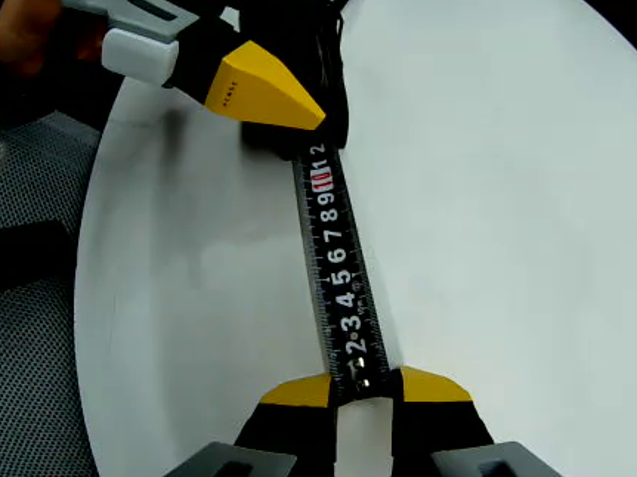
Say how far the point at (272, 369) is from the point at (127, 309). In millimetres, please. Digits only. 104
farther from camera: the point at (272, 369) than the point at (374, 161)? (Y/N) N
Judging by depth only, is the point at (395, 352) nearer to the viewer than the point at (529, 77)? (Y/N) Y
